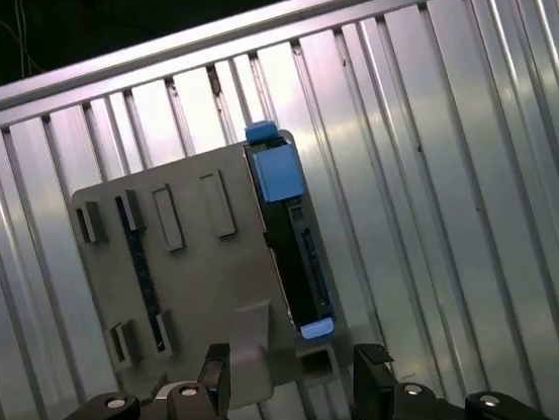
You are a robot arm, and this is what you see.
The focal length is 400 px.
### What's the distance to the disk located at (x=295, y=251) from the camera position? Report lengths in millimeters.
208 mm from the camera.

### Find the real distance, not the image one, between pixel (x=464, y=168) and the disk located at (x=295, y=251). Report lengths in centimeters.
Straight line: 23.3 cm.

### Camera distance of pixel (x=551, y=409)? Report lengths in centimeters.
Looks like 36.9 cm.

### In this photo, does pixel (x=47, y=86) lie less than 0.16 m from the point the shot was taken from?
No

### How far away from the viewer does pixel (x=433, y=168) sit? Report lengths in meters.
About 0.366 m.

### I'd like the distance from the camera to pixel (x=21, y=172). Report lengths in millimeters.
I'd say 362 mm.

